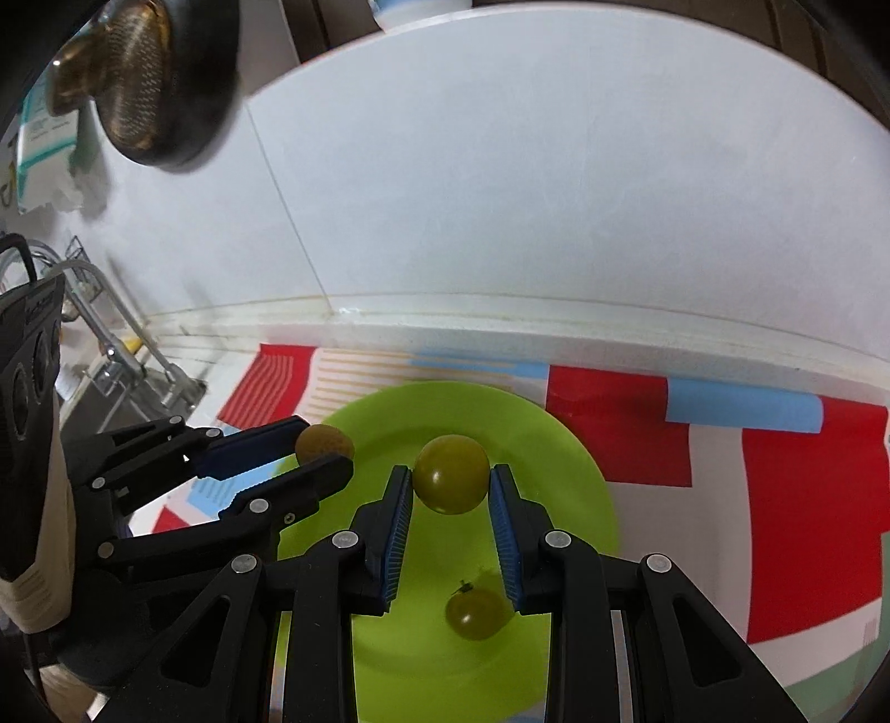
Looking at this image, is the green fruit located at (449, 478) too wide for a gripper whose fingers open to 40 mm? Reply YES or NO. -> NO
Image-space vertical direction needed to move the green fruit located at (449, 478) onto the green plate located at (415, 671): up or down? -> down
